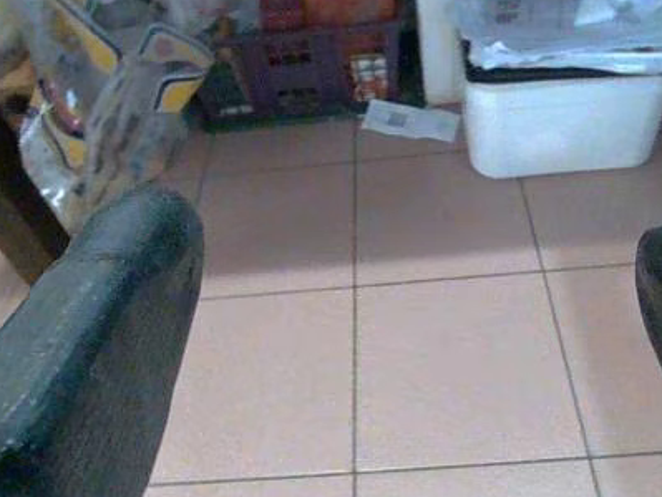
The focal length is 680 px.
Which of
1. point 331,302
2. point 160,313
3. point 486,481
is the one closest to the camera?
point 160,313

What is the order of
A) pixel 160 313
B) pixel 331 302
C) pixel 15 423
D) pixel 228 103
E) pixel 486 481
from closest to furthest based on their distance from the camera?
pixel 15 423
pixel 160 313
pixel 486 481
pixel 331 302
pixel 228 103

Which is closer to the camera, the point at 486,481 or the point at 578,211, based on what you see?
the point at 486,481

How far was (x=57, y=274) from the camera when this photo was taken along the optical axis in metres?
0.076

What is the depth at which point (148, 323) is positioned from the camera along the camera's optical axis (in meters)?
0.080

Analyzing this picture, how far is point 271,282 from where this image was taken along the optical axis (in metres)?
1.025

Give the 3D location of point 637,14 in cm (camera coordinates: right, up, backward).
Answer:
(42.8, 32.8, -89.0)

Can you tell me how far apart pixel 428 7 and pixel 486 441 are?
67.2cm

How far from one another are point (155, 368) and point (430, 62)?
44.63 inches

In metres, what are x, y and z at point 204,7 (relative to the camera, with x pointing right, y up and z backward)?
(-0.215, 0.411, -1.135)

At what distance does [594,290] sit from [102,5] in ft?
2.833

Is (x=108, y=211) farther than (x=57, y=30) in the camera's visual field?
No

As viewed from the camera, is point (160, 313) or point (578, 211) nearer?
point (160, 313)

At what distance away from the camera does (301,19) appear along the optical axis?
113.0 cm

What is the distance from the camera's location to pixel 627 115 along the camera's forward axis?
37.32 inches

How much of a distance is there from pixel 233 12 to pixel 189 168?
0.951 feet

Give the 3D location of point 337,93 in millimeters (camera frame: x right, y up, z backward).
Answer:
(12, 286, -1226)

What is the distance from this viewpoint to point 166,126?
1.124 meters

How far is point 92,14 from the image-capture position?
102.6cm

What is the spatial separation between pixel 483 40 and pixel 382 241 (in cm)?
33.6

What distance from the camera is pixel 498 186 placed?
1072 millimetres

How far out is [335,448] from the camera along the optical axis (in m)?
0.855

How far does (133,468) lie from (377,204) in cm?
101.9
